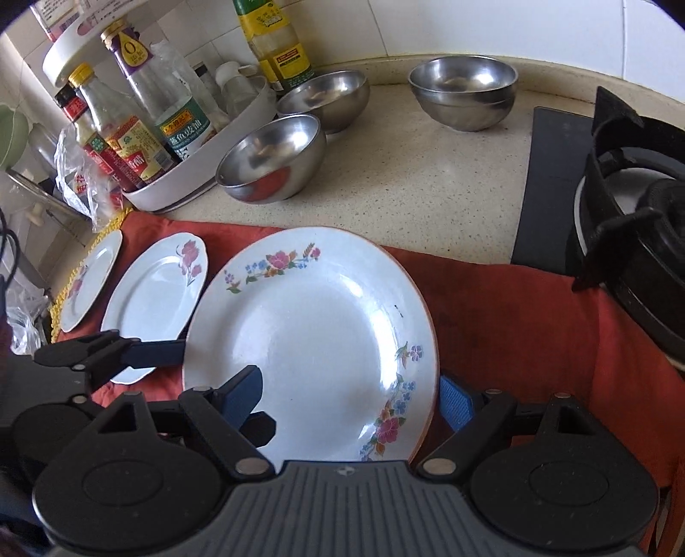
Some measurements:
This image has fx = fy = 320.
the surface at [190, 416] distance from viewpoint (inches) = 2.8
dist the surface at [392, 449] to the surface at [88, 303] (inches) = 18.0
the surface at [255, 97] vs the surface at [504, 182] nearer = surface at [504, 182]
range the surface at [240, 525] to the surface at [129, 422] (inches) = 2.2
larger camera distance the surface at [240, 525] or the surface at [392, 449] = surface at [392, 449]
